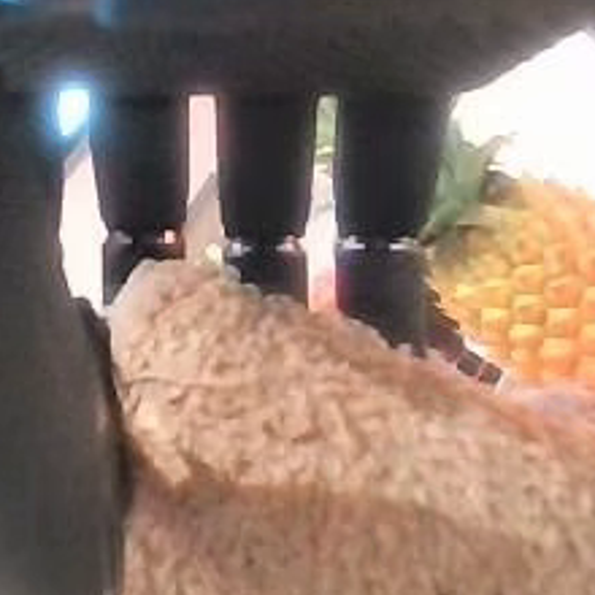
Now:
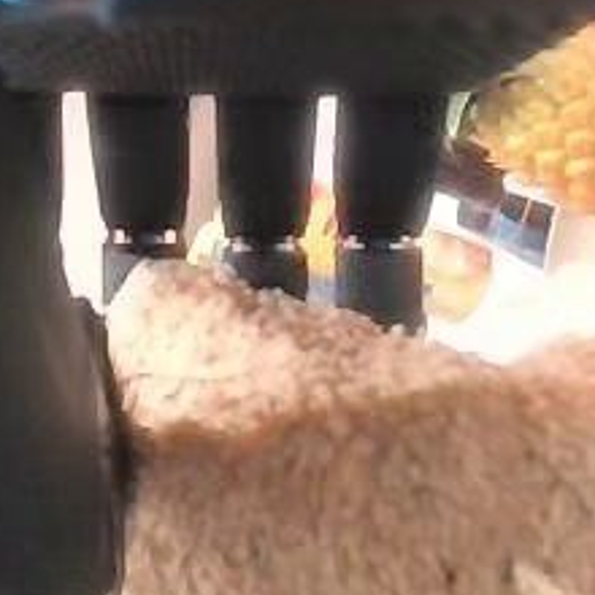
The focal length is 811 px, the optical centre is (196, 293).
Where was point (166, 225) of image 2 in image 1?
on the gripper
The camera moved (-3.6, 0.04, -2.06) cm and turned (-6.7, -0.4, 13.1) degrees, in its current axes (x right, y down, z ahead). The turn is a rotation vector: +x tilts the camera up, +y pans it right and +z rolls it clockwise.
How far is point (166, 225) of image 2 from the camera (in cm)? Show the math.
Match in image 1: it moves with the camera, so can't triangulate
Depth: about 14.7 cm
